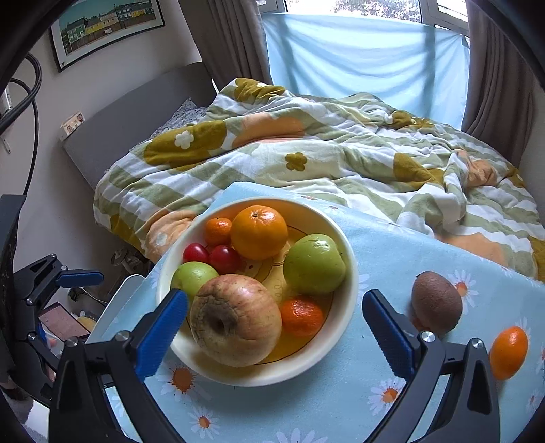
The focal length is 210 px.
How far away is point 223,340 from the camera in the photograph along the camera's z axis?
12.4cm

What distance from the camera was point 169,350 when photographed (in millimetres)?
181

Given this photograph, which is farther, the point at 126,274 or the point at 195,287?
the point at 126,274

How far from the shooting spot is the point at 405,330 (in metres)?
0.069

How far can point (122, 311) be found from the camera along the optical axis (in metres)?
0.198

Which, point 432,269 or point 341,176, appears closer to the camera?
point 432,269

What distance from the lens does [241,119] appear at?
2.208 feet

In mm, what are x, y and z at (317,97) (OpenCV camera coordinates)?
(259, -784, 1013)

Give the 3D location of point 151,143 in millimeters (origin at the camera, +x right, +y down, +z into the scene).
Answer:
(-470, -346, 657)

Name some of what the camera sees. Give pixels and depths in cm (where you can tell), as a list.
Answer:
- large wrinkled red-yellow apple [235, 320]: 12.3 cm
- brown kiwi [436, 302]: 13.4 cm
- small mandarin [509, 353]
- cream bowl [273, 378]: 12.6 cm

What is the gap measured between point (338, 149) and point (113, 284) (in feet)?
4.245

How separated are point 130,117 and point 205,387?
1208 mm

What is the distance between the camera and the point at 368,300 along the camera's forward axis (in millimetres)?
101

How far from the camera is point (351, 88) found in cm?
102.3

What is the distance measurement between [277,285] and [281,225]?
6.0cm

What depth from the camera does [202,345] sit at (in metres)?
0.130

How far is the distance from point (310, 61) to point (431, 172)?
1060 millimetres
